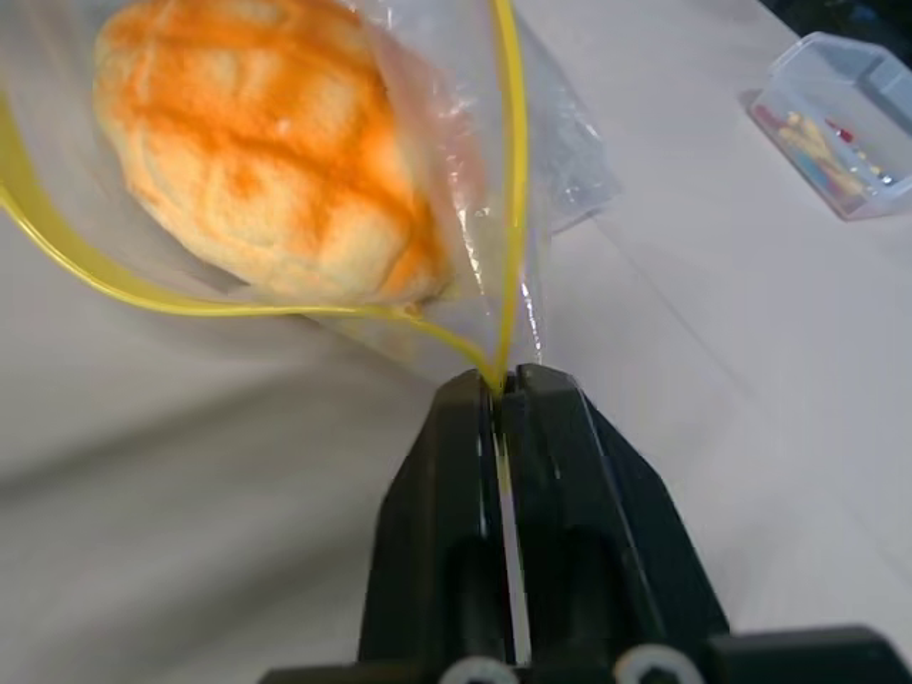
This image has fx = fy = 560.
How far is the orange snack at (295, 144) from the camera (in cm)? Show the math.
Actual size: about 5.6 cm
Endpoints: (145, 206), (389, 106)
Apparent size = sqrt((389 - 145)^2 + (206 - 106)^2) = 264 px
Distance from the camera = focal length * actual size / apparent size = 560 * 5.6 / 264 = 11.9 cm
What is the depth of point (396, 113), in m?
0.112
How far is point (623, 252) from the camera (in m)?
0.210
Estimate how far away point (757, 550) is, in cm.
16.2
